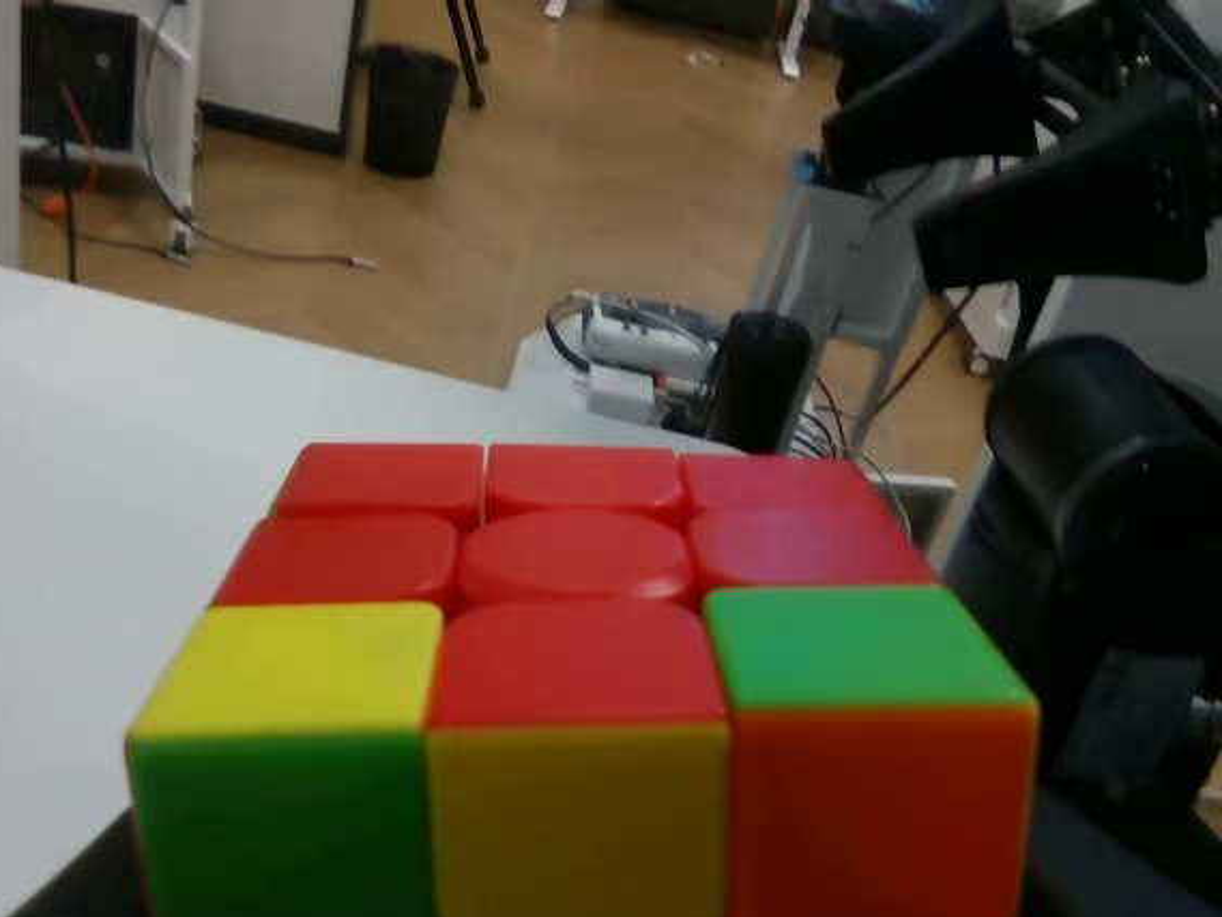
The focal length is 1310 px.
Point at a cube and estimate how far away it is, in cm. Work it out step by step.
Position in the image: (578, 731)
Opposite edges: (430, 788), (729, 788)
Apparent span = 729 - 430 = 299 px
Physical span ~ 1.8 cm
Distance = focal length * physical span / apparent span = 1310 * 1.8 / 299 = 7.9 cm
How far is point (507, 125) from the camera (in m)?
3.522
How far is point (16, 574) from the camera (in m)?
0.547
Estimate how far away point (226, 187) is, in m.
2.717
